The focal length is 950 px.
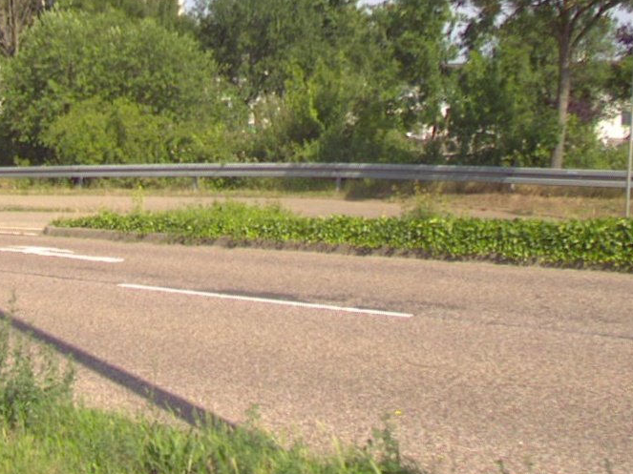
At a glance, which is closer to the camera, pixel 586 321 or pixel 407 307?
pixel 586 321

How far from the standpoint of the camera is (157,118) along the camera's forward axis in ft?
106

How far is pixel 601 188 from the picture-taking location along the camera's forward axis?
18.4 meters

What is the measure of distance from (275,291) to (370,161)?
14.5 metres

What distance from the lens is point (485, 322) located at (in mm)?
7579

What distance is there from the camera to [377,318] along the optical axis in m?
7.90

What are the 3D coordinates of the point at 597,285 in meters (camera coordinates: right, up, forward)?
(2.59, -0.42, 9.74)

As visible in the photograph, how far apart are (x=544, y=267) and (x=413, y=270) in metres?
1.37

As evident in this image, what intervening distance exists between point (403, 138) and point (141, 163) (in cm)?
721

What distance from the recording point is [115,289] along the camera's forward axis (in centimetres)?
946

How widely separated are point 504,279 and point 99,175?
16.8 meters

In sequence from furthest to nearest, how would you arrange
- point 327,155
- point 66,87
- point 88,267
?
point 66,87 > point 327,155 > point 88,267

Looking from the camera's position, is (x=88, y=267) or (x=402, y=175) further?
(x=402, y=175)

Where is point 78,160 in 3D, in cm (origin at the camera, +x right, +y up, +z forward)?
(-664, 204, 2604)

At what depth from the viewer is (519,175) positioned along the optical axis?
19.2 m

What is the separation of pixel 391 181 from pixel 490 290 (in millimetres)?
11499

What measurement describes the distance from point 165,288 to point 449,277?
118 inches

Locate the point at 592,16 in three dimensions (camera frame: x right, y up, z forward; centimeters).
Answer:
(516, 413, 1918)

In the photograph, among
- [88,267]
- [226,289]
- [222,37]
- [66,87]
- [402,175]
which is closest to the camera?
[226,289]

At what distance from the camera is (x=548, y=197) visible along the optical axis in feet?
62.8

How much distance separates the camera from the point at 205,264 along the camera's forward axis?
460 inches

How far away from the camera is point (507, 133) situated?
24.1m

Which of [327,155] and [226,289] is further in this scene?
[327,155]
